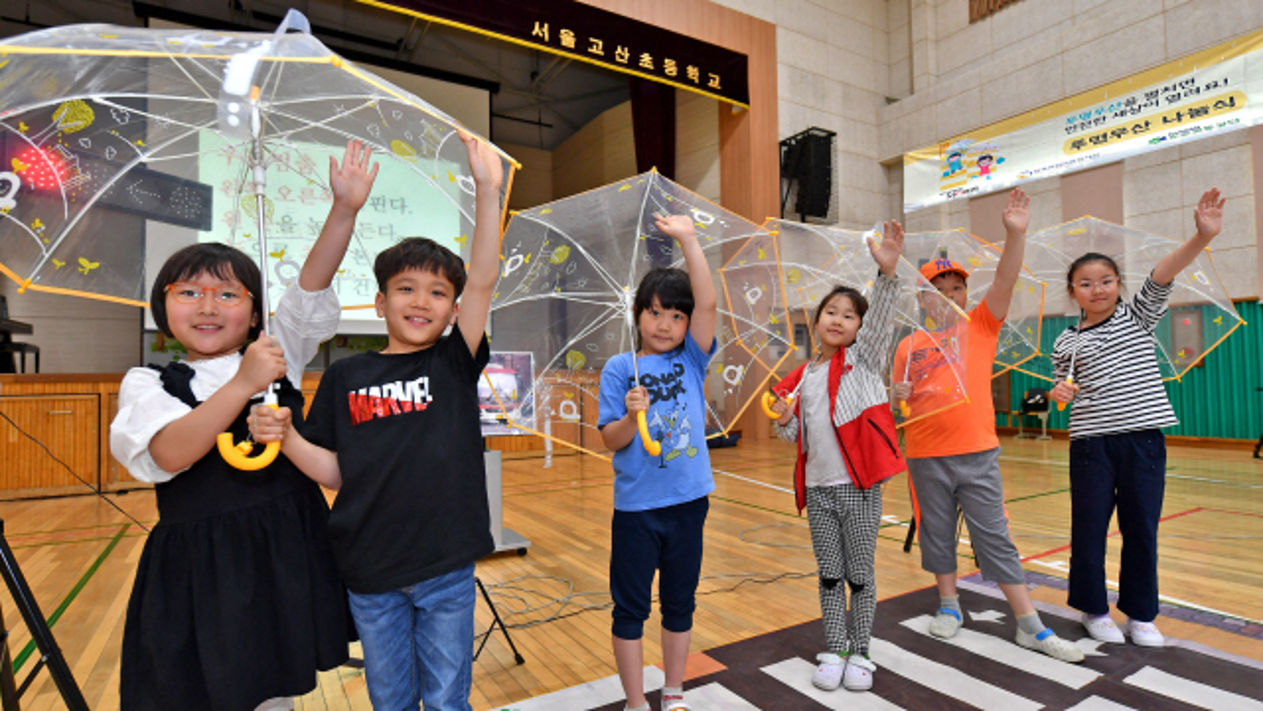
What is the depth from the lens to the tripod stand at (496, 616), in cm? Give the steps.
Edges: (475, 576), (523, 663)
Real size across the line of sight ~ 33.8 cm
Size in the image = sqrt((523 - 475)**2 + (663 - 576)**2) = 99 px
Focal length ~ 640 px
Depth = focal length * real size / size in the image = 640 * 33.8 / 99 = 218.5 cm
